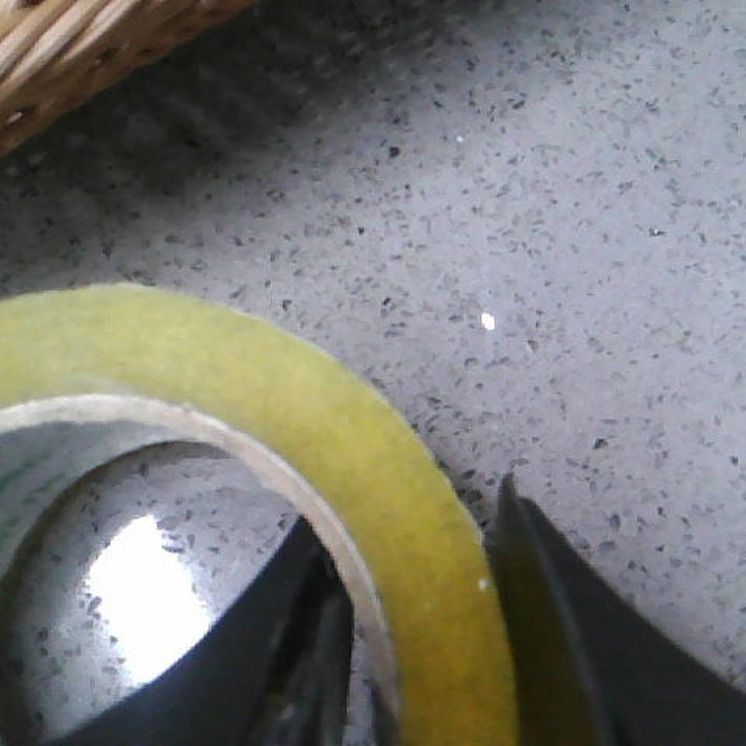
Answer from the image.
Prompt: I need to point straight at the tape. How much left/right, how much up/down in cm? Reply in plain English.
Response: Lining the jaws up with the tape requires a translation of 5.0 centimetres to the left and 3.2 centimetres up.

